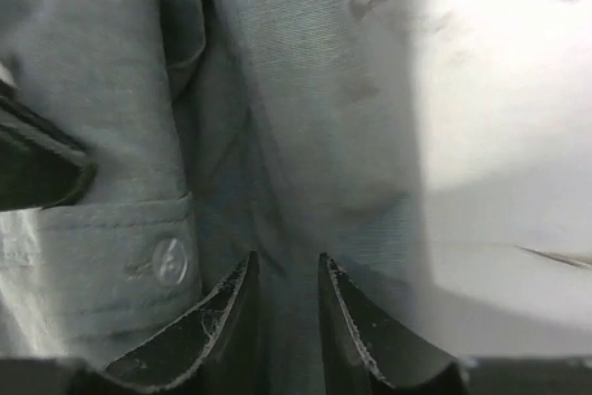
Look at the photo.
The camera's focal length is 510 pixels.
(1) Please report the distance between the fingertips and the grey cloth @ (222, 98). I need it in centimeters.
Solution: 6.1 centimeters
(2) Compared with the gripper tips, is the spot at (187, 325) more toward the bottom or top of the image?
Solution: Bottom
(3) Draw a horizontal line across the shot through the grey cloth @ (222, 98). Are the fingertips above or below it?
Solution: Below
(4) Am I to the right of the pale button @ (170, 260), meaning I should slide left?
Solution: Yes
